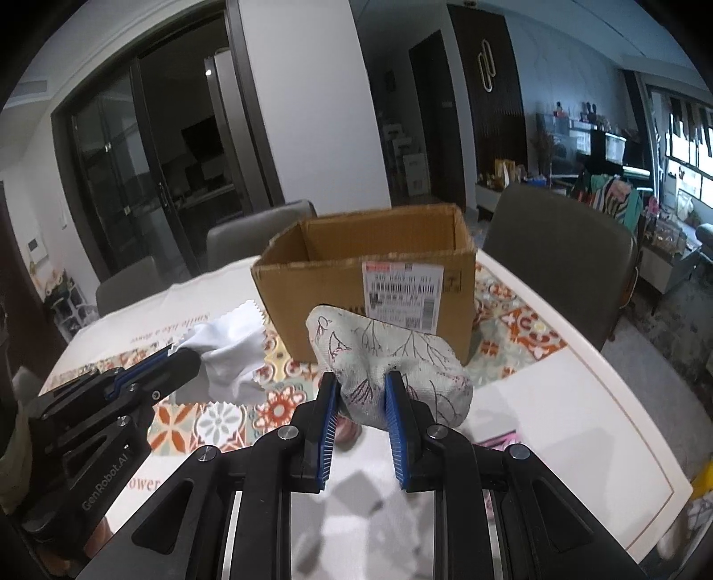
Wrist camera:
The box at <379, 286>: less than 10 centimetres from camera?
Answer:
no
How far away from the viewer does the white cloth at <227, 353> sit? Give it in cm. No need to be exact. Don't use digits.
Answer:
fourteen centimetres
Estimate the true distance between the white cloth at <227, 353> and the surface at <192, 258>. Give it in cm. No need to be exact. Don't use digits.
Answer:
one hundred seventy-eight centimetres
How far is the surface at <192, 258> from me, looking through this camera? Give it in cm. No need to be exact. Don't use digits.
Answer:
one hundred fifty-five centimetres
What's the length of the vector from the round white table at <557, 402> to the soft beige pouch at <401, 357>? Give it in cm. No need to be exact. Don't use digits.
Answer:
twenty-four centimetres
